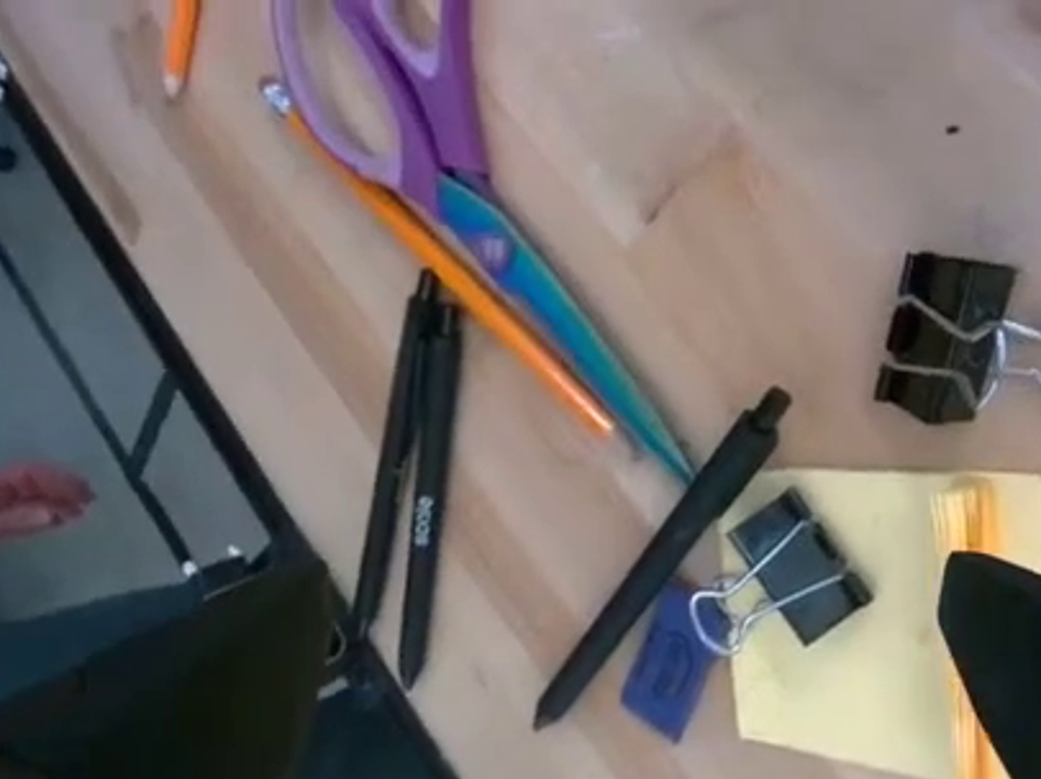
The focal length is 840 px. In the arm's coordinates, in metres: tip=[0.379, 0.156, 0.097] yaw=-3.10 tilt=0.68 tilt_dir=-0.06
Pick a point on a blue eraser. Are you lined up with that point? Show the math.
Blue eraser: at (675, 662)
Spot straight below the gripper: (914, 440)
Error right in the picture ≈ -0.054 m
Error up in the picture ≈ -0.072 m
Picture right, in the arm's axes = (cos(yaw), sin(yaw)) = (cos(-3.10), sin(-3.10)) = (-0.999, -0.042)
Picture up, in the arm's axes = (-sin(yaw), cos(yaw)) = (0.042, -0.999)
Move = error right * picture right + error up * picture up = -0.054 * (-0.999, -0.042) + (-0.072) * (0.042, -0.999) = (0.051, 0.074) m
Goal = tip + move = (0.379, 0.156) + (0.051, 0.074) = (0.430, 0.230) m
Distance to move = sqrt(0.051^2 + 0.074^2) = 0.090 m
Lined up (within 0.02 m)? 0.090 >= 0.02, so no
